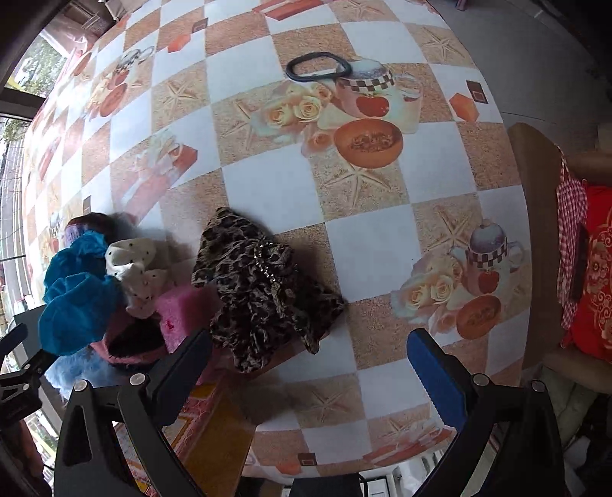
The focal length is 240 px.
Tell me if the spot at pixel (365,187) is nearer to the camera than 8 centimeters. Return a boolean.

false

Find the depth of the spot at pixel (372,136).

15.3 centimeters

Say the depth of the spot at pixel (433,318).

16.9 centimeters

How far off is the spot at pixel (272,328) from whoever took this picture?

15.5 centimeters

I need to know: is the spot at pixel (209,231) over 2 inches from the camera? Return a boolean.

true

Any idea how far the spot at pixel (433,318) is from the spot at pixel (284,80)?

22.8 centimeters

